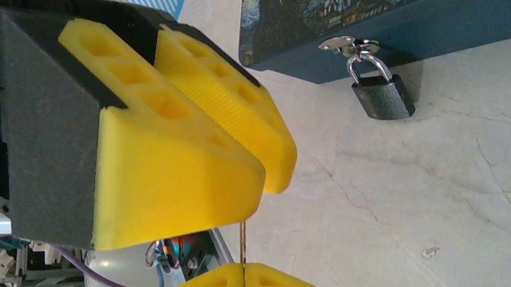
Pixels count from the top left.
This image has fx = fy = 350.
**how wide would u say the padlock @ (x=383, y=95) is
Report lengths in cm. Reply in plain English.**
The width of the padlock @ (x=383, y=95) is 2.9cm.

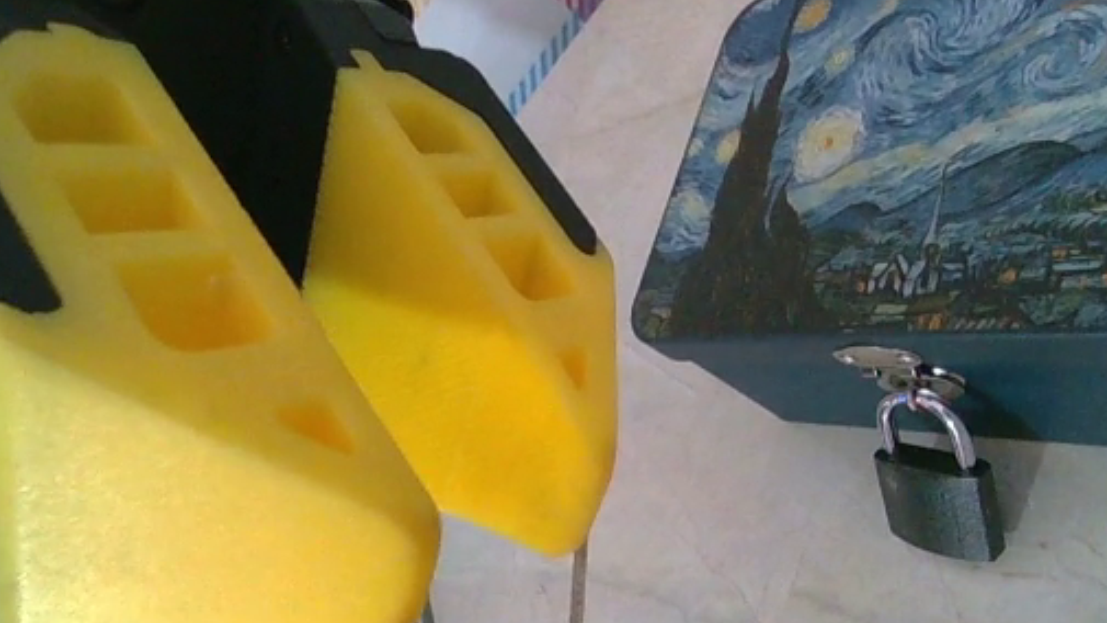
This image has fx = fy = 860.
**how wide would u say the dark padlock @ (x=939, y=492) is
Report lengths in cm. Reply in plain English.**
The width of the dark padlock @ (x=939, y=492) is 2.9cm.

